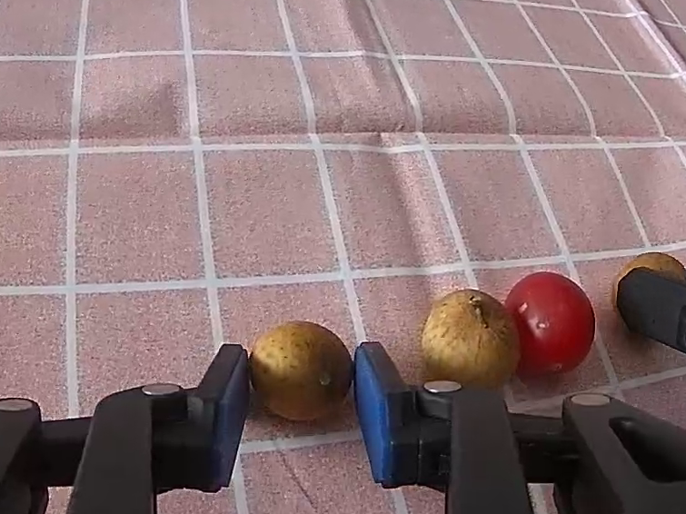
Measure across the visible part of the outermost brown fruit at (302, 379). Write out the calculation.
Real size ≈ 2.5 cm
Edges: (297, 320), (307, 423)
Size in pixels = √((307 − 297)² + (423 − 320)²) = 103 px
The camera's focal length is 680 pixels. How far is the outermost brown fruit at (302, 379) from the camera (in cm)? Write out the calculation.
Depth = focal length × real size ÷ size in pixels = 680 × 2.5 ÷ 103 = 16.5 cm
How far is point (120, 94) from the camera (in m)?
0.22
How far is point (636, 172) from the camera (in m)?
0.25
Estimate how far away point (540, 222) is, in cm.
22.2
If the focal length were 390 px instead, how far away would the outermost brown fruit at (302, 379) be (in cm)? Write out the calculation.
Depth = focal length × real size ÷ size in pixels = 390 × 2.5 ÷ 103 = 9.5 cm
